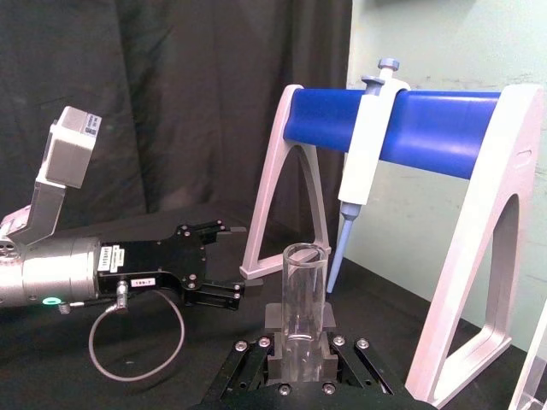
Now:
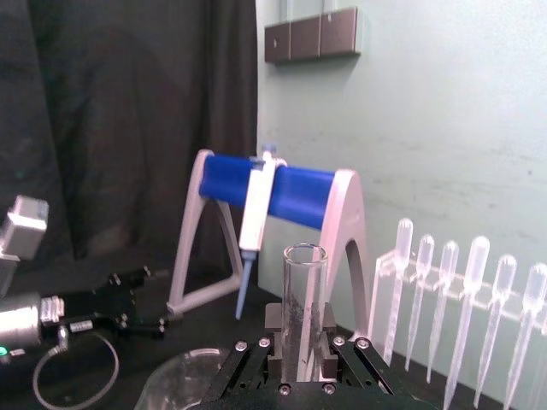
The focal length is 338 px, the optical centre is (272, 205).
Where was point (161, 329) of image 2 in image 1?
[236, 295]
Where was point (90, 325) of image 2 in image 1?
[153, 283]
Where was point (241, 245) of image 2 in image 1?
[341, 198]
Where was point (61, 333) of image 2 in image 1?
[120, 289]
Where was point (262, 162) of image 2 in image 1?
[380, 83]
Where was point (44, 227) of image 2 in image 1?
[92, 146]
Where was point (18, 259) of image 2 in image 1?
[64, 186]
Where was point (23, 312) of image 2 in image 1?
[79, 259]
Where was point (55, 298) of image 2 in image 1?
[117, 247]
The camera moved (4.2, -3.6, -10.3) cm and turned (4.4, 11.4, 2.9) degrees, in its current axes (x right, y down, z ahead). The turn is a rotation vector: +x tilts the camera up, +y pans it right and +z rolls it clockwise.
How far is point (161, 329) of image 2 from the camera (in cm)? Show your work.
Same point in image 1: (236, 295)
Lens distortion: small
Corrected for the turn = (236, 295) rotated by (-4.4, -11.4, -2.9) degrees = (169, 332)
Disparity in x = 169 - 161 = 8 px, too small to triangulate
Depth by eye ≈ 40.2 cm
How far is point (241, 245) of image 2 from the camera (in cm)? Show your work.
Same point in image 1: (341, 198)
Lens distortion: small
Corrected for the turn = (341, 198) rotated by (-4.4, -11.4, -2.9) degrees = (273, 222)
Disparity in x = 273 - 241 = 32 px
Pixels from centre = 273 - 272 = 1 px
Depth = (focal length · move right - pixels from centre · move ahead) / disparity = (338 · 4.2 - 1 · (-10.3)) / 32 = (1419.6 - (-10.3)) / 32 = 1429.9 / 32 = 44.7 cm
